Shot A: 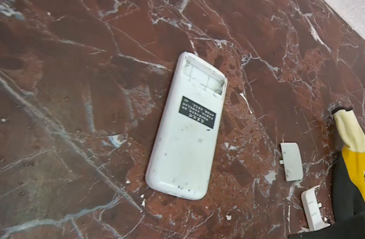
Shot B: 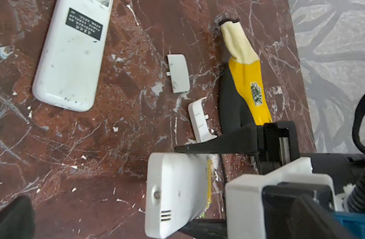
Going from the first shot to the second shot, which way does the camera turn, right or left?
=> right
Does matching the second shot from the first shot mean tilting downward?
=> yes
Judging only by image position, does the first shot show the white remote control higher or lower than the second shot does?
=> lower
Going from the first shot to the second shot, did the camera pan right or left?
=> right
